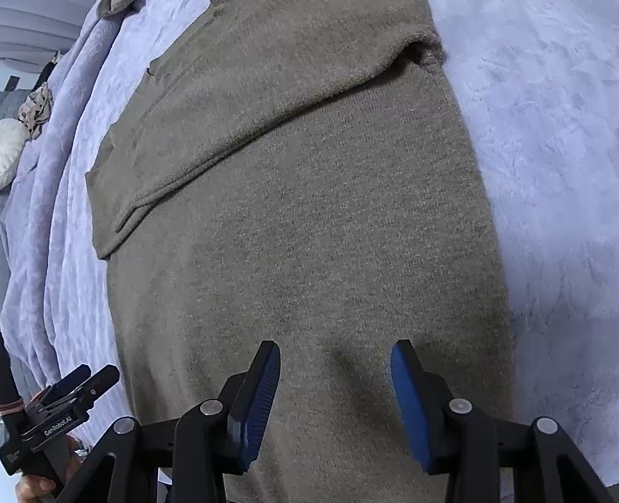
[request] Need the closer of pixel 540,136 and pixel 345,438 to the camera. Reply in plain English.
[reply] The closer one is pixel 540,136.
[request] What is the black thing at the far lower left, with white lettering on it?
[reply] It looks like another black gripper device, held by a hand.
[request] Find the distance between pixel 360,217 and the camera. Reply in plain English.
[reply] 6.1 in or so.
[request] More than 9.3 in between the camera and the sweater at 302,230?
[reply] no
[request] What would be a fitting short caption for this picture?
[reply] Folding a garment on a bed
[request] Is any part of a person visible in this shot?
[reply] Yes, part of a hand can be seen near the lower left corner.
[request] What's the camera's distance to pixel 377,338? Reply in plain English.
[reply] That's 5.7 in.
